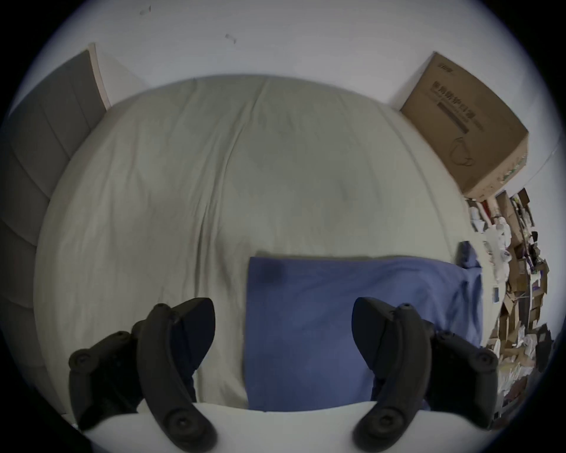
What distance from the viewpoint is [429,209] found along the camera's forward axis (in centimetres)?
29.8

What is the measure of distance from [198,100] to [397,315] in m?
0.542

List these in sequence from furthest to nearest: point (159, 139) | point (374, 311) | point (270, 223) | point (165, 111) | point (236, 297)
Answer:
point (165, 111), point (159, 139), point (270, 223), point (236, 297), point (374, 311)

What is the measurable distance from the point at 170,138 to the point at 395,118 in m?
0.848

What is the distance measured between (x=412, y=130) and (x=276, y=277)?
2.869ft

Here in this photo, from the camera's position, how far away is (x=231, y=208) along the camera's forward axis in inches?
8.26

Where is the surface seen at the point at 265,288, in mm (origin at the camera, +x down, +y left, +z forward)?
(66, 19, 172)

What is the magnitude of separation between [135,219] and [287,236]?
0.715 feet

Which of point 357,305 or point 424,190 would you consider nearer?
point 357,305

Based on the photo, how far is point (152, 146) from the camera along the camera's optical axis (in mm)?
237

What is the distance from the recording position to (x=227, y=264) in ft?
0.586

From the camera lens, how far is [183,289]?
15.7 cm

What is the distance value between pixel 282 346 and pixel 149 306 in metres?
0.157

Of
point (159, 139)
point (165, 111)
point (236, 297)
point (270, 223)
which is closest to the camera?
point (236, 297)

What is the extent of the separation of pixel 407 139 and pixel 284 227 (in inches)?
24.04

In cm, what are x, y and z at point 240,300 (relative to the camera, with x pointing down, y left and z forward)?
(7.8, 4.6, 16.5)

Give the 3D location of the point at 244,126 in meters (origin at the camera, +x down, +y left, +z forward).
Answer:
(-0.203, 0.077, 0.292)

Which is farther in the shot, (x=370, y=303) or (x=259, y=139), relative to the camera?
(x=259, y=139)

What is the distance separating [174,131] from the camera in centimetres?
26.1

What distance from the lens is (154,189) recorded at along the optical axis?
20.1 cm

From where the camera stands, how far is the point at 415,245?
9.51 inches

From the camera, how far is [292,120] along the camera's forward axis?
32.7cm

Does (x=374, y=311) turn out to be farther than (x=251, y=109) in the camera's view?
No
